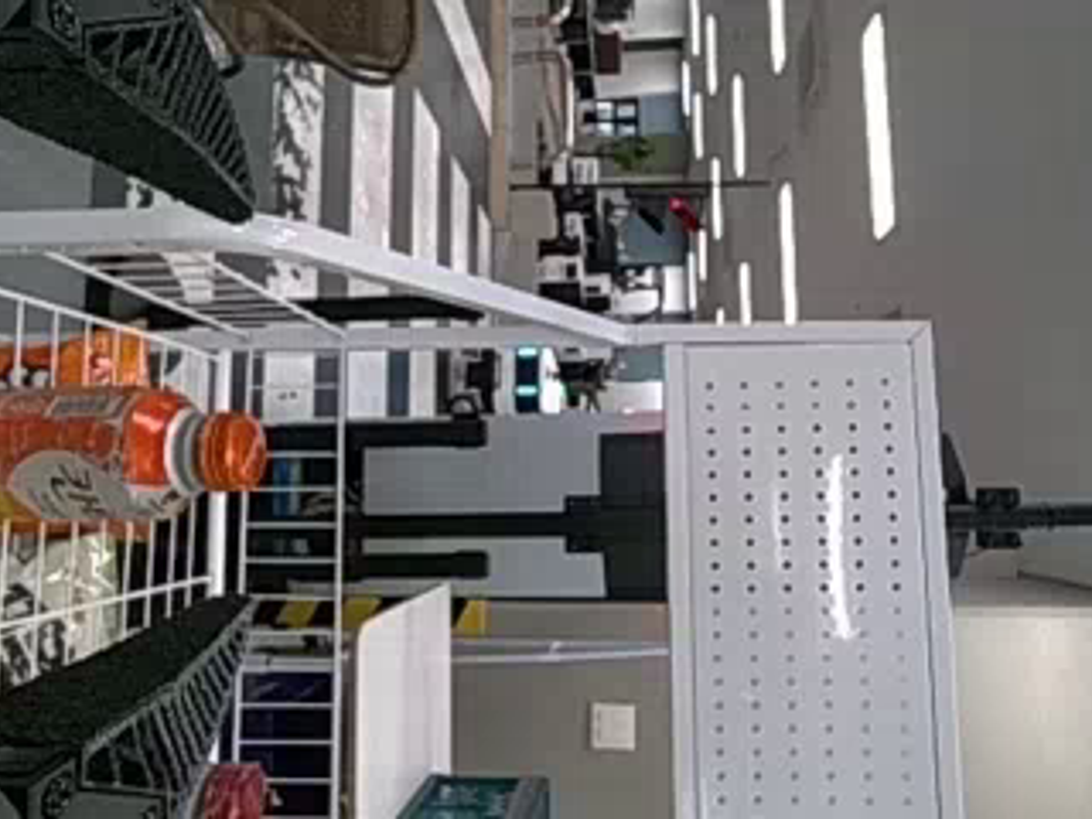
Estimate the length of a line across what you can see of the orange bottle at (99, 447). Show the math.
True span ~ 6.2 cm
Endpoints: (97, 385), (103, 518)
Span in the image = sqrt((103 - 97)**2 + (518 - 385)**2) = 133 px
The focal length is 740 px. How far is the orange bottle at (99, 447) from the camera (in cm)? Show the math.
Distance = focal length * true span / span in the image = 740 * 6.2 / 133 = 34.5 cm
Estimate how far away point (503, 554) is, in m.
2.155
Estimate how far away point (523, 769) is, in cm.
211.1
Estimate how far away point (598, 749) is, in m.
2.078
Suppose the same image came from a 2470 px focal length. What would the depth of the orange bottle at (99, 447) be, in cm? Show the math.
Distance = focal length * true span / span in the image = 2470 * 6.2 / 133 = 115.1 cm
